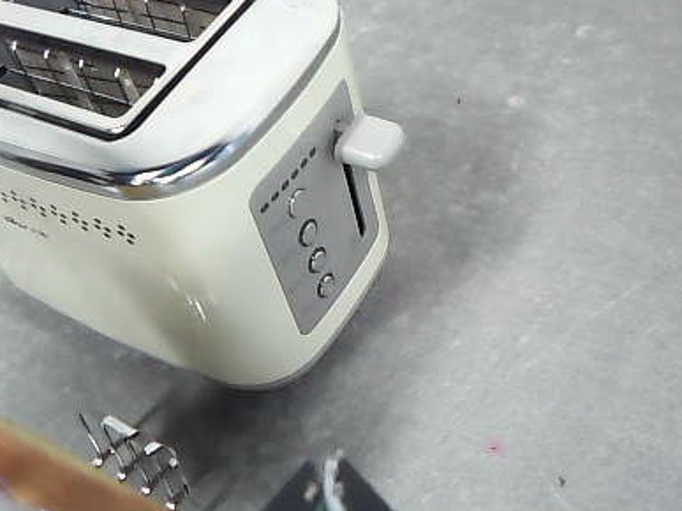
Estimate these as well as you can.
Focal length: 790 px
[request] 4 centimetres of clearance, enough for the lever at <369, 140>?
[reply] Yes
[request] Checking: how far is the lever at <369, 140> from the toaster at <154, 173> (centimetres)? No need to be exact. Spell it out.
[reply] Ten centimetres
